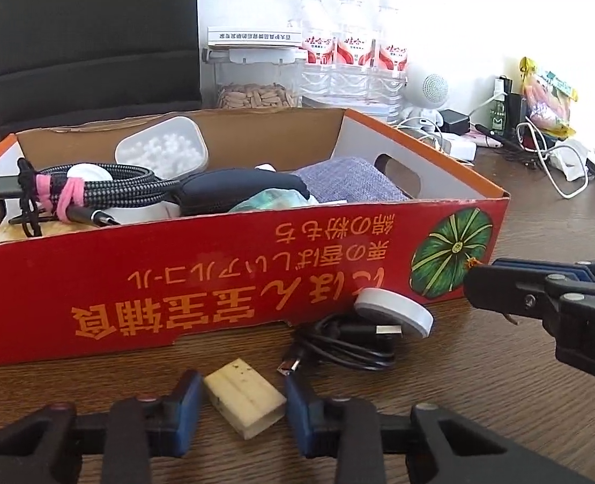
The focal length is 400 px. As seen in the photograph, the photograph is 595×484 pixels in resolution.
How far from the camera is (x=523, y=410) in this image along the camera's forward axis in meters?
0.17

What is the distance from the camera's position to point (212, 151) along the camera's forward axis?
37.2 centimetres

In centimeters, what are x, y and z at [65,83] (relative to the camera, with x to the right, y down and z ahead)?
(-26.5, -19.7, 39.0)

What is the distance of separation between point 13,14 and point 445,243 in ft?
1.65

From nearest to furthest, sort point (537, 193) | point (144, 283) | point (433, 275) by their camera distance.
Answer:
point (144, 283) → point (433, 275) → point (537, 193)

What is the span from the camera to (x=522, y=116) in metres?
0.66

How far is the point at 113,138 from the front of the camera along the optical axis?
33.1cm

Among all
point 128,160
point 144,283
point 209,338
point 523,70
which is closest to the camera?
point 144,283

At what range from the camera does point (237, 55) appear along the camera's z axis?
1.383 ft

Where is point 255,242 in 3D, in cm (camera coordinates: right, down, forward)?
(-1.7, 0.0, 16.8)

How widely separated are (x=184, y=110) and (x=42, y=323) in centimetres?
35.6

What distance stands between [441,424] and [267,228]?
10.6 centimetres

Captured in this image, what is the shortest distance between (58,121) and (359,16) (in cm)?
44.5

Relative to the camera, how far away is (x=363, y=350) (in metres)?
0.18

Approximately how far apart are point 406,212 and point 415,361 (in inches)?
2.95

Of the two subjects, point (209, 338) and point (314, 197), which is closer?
point (209, 338)

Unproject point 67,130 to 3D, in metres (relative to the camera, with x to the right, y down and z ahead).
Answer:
(-0.203, -0.107, 0.310)

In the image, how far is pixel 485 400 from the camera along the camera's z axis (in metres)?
0.17

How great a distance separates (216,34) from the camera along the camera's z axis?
1.205 feet

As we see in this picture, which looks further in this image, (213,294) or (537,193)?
(537,193)

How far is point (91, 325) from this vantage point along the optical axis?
0.16 meters

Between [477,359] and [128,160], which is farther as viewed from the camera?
[128,160]

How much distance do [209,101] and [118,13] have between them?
16.5 centimetres
